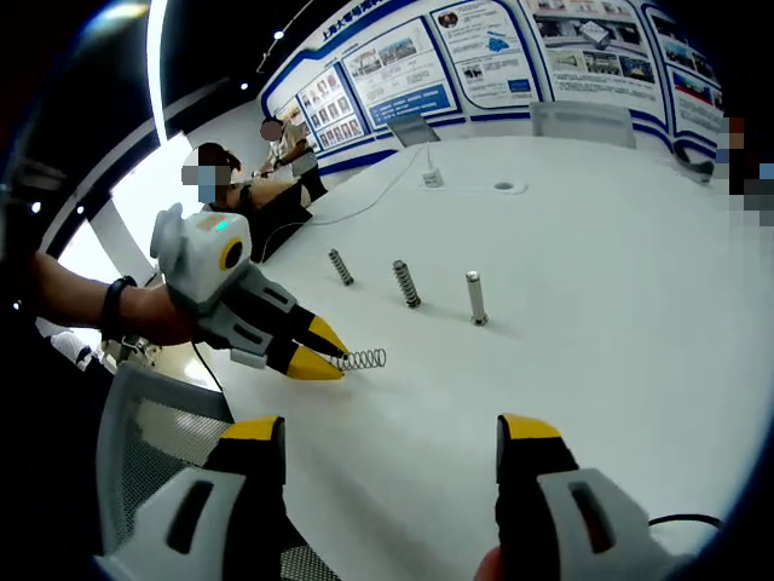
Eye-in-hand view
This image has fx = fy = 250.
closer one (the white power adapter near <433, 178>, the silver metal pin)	silver metal pin
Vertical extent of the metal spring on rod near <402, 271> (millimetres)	56
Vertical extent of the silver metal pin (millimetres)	57
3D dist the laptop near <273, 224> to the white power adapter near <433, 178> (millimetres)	430
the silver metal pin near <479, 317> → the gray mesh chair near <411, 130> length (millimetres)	2066
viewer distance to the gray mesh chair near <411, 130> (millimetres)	1747
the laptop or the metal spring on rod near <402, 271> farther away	laptop
